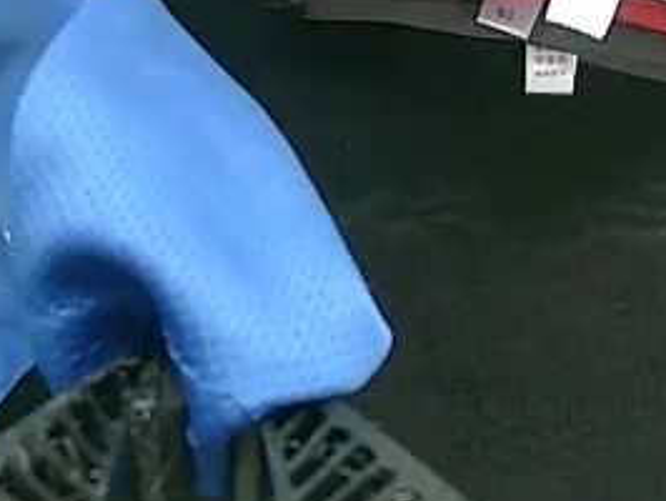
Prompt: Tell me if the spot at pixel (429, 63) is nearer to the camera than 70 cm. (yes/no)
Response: yes

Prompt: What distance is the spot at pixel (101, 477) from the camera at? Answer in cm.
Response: Estimated at 10.8 cm.

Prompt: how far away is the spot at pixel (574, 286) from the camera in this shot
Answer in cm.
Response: The depth is 33.2 cm.

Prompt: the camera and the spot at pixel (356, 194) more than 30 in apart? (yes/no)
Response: no

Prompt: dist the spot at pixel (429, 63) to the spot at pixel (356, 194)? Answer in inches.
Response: It's about 1.7 in.

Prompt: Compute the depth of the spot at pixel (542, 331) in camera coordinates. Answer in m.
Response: The camera is 0.330 m from the spot at pixel (542, 331).

